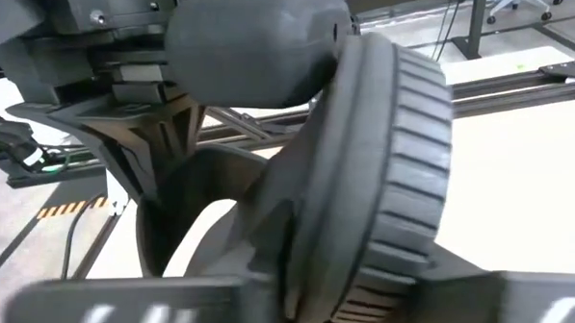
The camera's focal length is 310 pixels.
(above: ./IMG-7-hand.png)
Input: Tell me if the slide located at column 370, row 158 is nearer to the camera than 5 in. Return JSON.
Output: {"result": true}
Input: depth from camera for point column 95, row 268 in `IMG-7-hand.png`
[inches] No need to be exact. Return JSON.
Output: {"result_in": 16}
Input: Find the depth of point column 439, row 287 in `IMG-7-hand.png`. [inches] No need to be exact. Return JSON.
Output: {"result_in": 2}
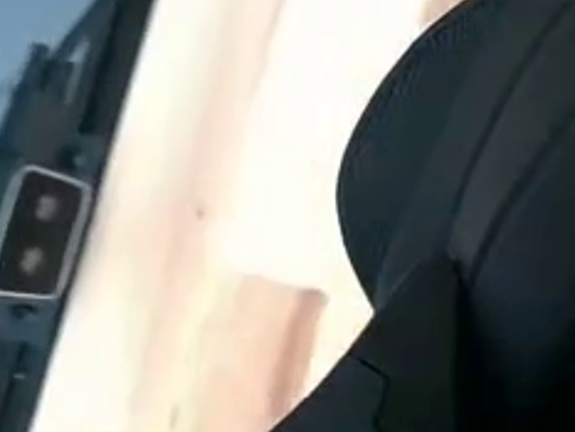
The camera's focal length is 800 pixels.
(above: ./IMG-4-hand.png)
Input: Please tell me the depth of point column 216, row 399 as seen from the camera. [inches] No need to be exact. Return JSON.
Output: {"result_in": 12}
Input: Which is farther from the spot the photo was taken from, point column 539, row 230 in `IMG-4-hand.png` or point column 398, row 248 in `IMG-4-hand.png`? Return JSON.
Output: {"result": "point column 398, row 248 in `IMG-4-hand.png`"}
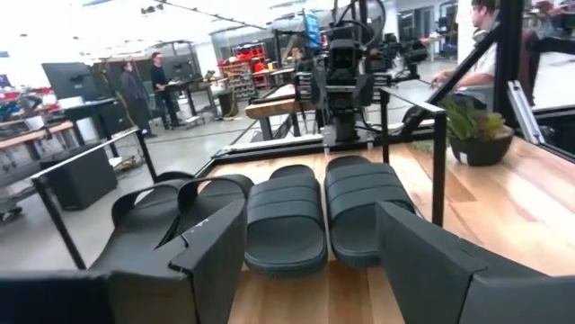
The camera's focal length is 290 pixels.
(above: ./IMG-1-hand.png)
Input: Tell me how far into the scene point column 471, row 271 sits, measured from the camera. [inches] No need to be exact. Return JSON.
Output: {"result_in": 2}
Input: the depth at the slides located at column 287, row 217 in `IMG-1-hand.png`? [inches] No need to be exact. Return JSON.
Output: {"result_in": 12}
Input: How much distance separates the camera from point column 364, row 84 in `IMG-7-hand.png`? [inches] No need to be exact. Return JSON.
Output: {"result_in": 3}
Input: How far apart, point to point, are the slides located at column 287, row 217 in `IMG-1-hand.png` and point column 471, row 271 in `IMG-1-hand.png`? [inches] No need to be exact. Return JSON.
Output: {"result_in": 10}
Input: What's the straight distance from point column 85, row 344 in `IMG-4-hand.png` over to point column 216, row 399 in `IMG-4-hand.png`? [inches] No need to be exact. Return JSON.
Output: {"result_in": 2}
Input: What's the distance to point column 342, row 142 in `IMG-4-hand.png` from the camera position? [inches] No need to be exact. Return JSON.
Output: {"result_in": 12}
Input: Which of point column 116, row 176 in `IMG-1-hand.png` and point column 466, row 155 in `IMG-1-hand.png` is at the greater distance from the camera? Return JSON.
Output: {"result": "point column 116, row 176 in `IMG-1-hand.png`"}
